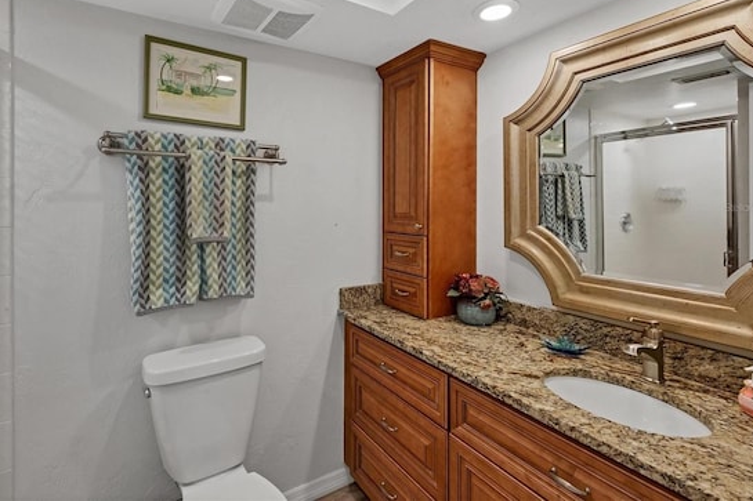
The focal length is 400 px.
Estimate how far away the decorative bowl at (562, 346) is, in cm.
148.6
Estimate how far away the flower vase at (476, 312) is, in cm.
179.8
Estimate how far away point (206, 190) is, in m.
1.63
